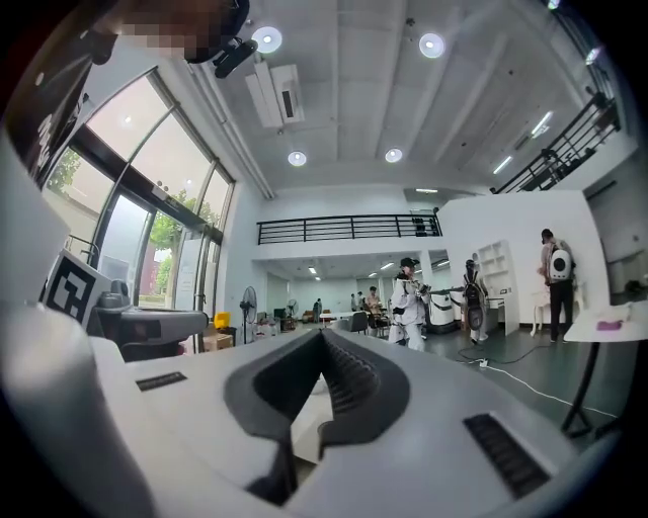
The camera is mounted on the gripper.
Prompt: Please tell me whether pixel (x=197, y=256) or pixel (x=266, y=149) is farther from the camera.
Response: pixel (x=266, y=149)

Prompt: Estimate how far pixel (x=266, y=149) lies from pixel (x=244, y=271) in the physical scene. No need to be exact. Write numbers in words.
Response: three hundred ninety-three centimetres

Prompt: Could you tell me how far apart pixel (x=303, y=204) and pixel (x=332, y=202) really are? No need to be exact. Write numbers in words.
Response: ninety-seven centimetres

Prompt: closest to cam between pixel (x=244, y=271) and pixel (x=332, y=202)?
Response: pixel (x=244, y=271)

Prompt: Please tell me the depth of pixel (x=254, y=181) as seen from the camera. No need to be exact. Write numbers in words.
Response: four hundred twenty-two centimetres

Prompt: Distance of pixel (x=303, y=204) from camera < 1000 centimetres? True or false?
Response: true

